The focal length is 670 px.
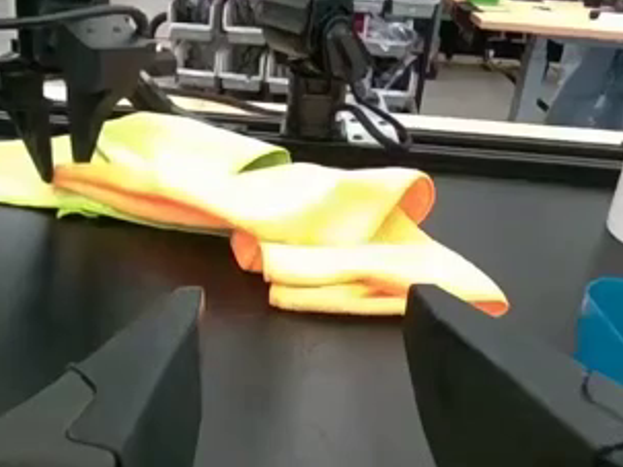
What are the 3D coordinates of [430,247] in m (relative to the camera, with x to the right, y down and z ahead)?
(0.077, 0.009, 0.453)

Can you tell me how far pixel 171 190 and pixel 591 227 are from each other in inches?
13.40

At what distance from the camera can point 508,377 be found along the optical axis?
7.6cm

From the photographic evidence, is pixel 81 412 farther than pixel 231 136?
No

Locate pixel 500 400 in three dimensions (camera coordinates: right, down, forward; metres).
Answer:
(0.021, 0.018, 0.078)

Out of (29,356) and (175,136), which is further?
(175,136)

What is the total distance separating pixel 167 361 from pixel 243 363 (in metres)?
0.290

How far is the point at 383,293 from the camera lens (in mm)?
416

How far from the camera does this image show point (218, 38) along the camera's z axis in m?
2.102

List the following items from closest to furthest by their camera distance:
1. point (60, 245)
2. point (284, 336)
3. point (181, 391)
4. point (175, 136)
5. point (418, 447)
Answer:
1. point (181, 391)
2. point (418, 447)
3. point (284, 336)
4. point (60, 245)
5. point (175, 136)

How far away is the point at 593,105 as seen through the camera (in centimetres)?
252.3

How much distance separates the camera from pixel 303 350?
14.85 inches

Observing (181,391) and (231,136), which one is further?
(231,136)

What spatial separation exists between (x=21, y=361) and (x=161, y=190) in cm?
16.2

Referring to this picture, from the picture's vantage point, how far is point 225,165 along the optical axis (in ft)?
1.808

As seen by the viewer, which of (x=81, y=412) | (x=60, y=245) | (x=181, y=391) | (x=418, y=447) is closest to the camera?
(x=81, y=412)

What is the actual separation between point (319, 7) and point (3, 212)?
1.023ft

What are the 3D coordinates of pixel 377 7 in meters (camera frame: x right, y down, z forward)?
(0.195, -0.691, 2.032)

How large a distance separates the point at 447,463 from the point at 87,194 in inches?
17.28

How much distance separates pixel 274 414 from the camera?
0.330m

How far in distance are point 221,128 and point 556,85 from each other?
7.153 ft

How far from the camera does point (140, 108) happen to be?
2.043 ft

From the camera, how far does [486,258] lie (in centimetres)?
49.9
